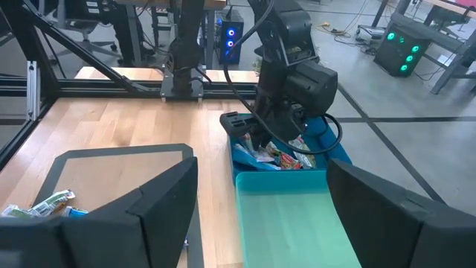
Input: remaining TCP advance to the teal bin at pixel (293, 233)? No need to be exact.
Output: Approximately 10 inches.
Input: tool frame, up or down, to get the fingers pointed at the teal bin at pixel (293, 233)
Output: It's down.
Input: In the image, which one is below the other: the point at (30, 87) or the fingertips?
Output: The fingertips appear below the point at (30, 87) in the image.
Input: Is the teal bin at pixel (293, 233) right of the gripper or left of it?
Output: Easy: right.
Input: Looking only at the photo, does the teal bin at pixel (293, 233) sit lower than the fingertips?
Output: Yes.
